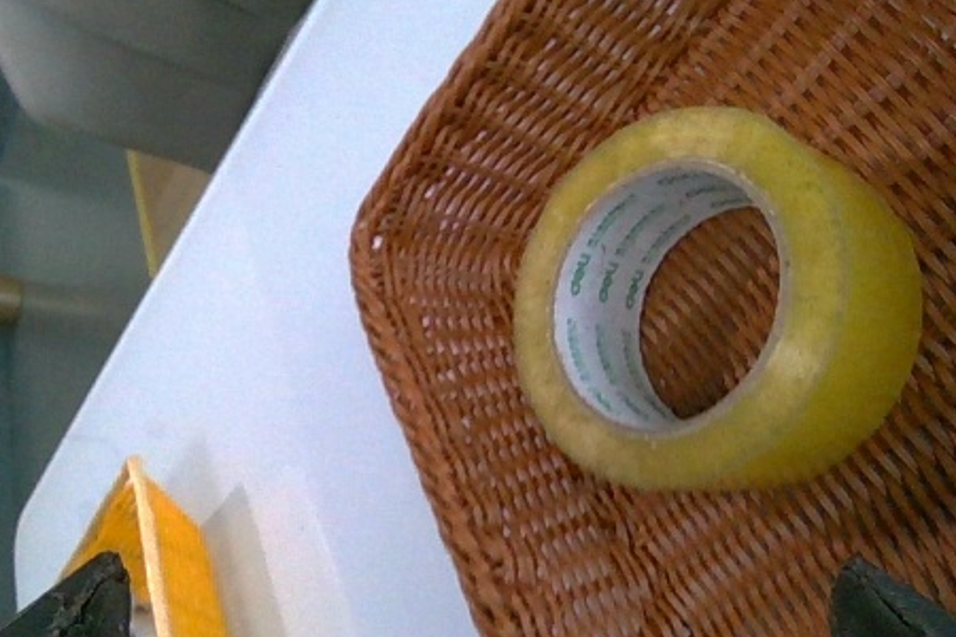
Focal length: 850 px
Q: Edge to edge, how wide is the tape? Measure in millimetres. Tell me briefly.
A: About 116 millimeters across.
Q: What's the distance from my viewpoint to the tape? Measure in millimetres. Tell me briefly.
A: 210 millimeters from the camera.
